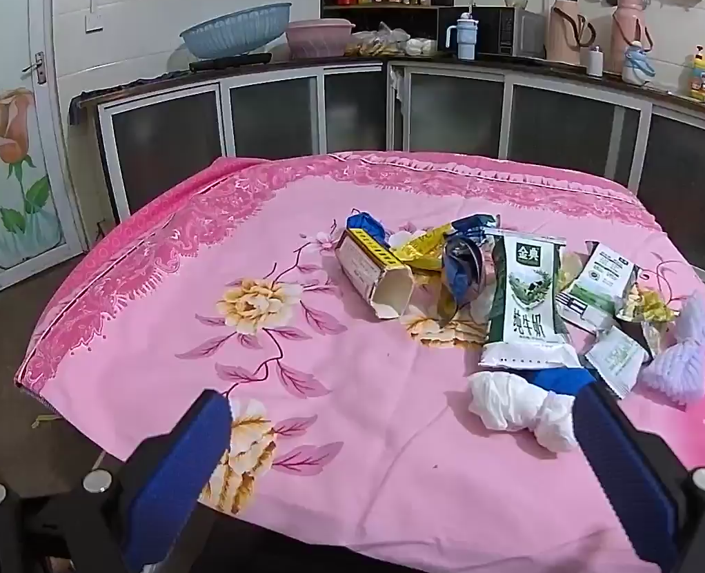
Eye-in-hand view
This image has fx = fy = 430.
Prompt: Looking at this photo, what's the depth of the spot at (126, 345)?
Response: 37.6cm

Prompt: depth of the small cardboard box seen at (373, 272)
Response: 40.3cm

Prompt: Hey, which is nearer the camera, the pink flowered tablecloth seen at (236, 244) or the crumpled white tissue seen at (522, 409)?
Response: the crumpled white tissue

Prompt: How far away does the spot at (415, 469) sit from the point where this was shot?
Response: 26.4cm

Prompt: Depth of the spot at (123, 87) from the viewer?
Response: 144.0cm

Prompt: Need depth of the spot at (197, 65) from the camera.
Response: 164.2cm

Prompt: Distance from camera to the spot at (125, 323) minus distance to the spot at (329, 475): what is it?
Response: 12.6cm

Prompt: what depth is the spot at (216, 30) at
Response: 147.4cm

